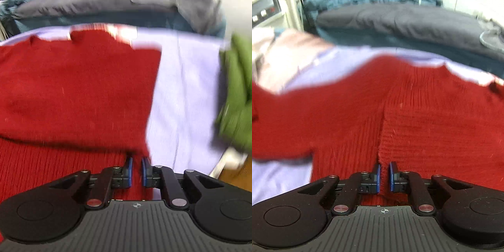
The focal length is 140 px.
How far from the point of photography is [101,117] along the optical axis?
180mm

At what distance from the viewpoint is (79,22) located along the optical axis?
598mm

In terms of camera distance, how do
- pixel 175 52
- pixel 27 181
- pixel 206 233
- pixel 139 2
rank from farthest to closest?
pixel 139 2
pixel 175 52
pixel 27 181
pixel 206 233

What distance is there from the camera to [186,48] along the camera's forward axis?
0.29 m

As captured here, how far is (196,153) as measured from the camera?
0.599 ft

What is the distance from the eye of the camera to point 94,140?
0.549 ft

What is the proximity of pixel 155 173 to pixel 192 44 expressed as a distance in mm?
349

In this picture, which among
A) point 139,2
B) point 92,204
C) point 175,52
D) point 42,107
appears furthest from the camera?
point 139,2

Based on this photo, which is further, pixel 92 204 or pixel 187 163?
pixel 187 163

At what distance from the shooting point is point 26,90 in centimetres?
18.9

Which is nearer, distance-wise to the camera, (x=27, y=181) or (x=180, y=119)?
(x=27, y=181)

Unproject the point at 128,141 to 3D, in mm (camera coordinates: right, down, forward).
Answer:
(3, 18, 168)

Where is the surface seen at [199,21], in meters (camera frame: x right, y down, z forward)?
(0.283, -0.422, 0.408)

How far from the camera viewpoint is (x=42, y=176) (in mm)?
149

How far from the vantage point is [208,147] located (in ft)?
0.61

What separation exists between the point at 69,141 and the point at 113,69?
5.04 inches

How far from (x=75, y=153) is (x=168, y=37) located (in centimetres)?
34.0

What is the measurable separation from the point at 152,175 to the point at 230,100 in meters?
0.17

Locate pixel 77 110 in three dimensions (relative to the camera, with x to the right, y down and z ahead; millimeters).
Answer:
(-64, -20, 183)

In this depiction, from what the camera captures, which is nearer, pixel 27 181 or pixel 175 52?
pixel 27 181

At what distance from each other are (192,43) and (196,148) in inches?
11.29

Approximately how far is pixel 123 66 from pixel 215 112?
172mm

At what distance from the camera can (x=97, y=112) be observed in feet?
0.60
